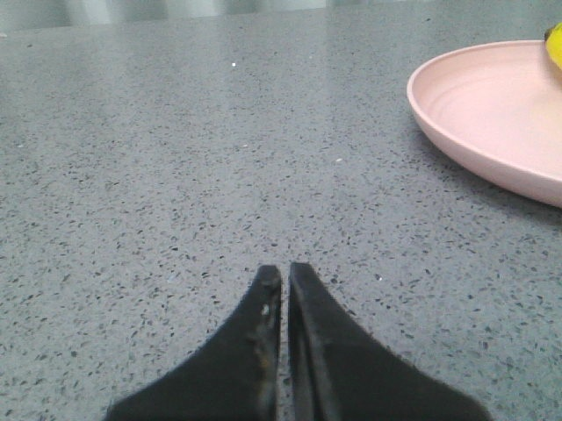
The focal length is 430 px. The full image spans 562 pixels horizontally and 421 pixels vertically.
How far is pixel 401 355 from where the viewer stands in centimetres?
15.0

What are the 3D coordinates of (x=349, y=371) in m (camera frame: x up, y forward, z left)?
(-0.026, 0.064, -0.010)

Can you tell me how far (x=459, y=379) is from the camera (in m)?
0.14

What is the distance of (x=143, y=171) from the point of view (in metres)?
0.26

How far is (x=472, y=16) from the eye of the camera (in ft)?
1.65

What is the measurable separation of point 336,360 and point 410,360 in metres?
0.09

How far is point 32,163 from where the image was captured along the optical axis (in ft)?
0.92

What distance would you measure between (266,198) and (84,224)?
9.4 cm

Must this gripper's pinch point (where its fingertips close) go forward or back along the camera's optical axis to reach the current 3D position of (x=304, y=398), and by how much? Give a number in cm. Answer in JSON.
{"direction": "back", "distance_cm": 3.8}

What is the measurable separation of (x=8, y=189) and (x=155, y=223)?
0.10 metres

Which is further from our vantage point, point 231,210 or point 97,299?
point 231,210

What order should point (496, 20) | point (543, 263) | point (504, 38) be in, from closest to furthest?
point (543, 263)
point (504, 38)
point (496, 20)

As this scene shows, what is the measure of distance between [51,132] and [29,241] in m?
0.13

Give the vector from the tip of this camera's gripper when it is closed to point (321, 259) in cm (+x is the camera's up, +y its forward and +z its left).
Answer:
(0.4, 7.4, -1.8)

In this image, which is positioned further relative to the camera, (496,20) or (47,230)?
(496,20)

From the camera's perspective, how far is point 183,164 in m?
0.27

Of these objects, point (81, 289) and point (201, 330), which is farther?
point (81, 289)

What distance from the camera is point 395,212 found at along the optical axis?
0.701 ft

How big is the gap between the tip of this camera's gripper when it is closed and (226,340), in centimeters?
4.4

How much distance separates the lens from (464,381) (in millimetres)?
140

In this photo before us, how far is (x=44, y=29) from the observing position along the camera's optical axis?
602mm

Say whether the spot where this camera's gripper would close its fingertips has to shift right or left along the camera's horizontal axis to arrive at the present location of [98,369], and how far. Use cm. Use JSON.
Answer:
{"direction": "left", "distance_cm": 6.4}

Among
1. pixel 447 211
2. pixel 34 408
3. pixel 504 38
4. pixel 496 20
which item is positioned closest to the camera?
pixel 34 408

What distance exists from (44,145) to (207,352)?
0.28 m

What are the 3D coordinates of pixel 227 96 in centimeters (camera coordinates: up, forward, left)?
(8.0, 35.6, 4.4)

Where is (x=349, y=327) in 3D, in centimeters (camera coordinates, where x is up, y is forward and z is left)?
(-2.5, 7.9, -1.2)

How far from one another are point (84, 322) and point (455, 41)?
1.350ft
